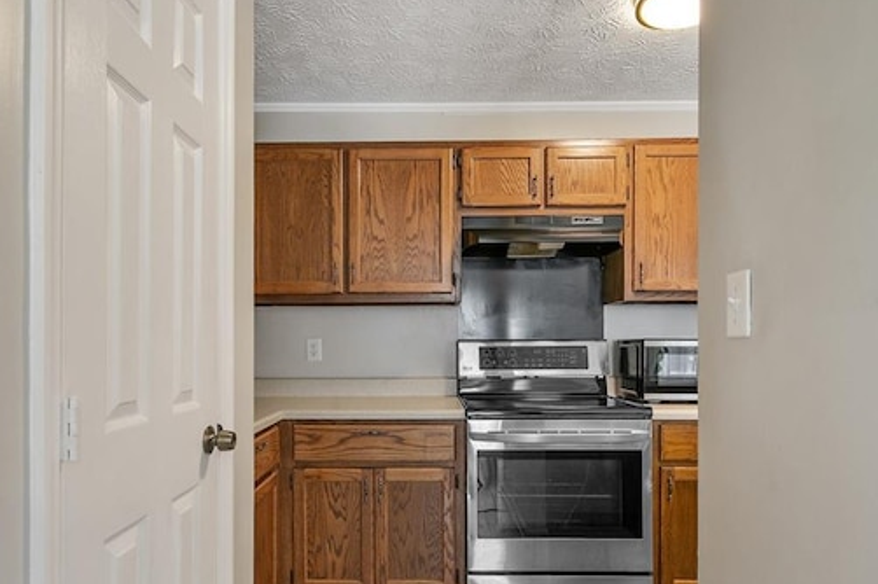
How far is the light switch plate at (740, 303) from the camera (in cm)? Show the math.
Opposite edges: (739, 270), (738, 338)
Real size ≈ 11.4 cm
Apparent size = sqrt((739 - 738)^2 + (338 - 270)^2) = 68 px
Focal length ≈ 610 px
Distance from the camera = focal length * real size / apparent size = 610 * 11.4 / 68 = 102.3 cm
